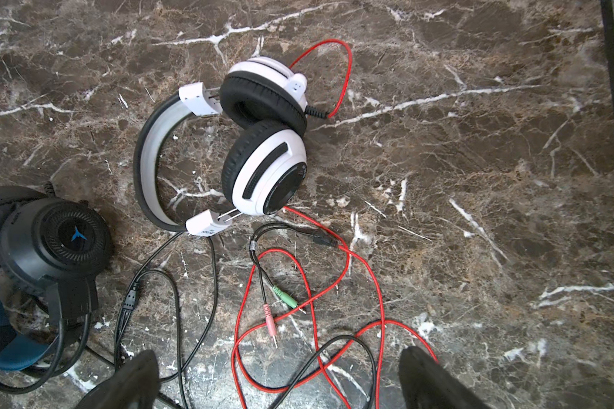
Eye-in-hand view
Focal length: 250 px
Quick one: in the image, is the black headphones seen at (x=16, y=230) right of the white headphones seen at (x=262, y=100) or left of it?
Left
In the image, should the white headphones seen at (x=262, y=100) move up or down to reach the black headphones seen at (x=16, y=230)?
Down
With a forward move of 0.34 m, do the fingertips end up short of where they'd be level with the white headphones seen at (x=262, y=100)? Return a boolean.
False
